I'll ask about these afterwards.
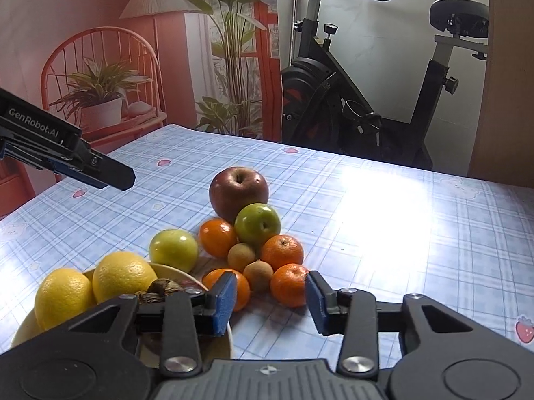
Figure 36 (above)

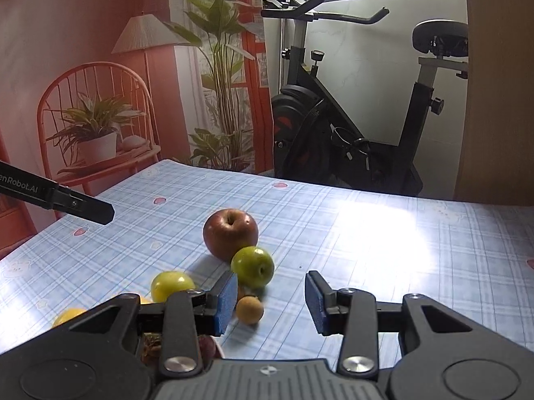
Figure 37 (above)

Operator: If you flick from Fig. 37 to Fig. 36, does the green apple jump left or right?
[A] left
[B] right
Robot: A
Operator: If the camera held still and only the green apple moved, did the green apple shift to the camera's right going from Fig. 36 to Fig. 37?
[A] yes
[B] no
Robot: A
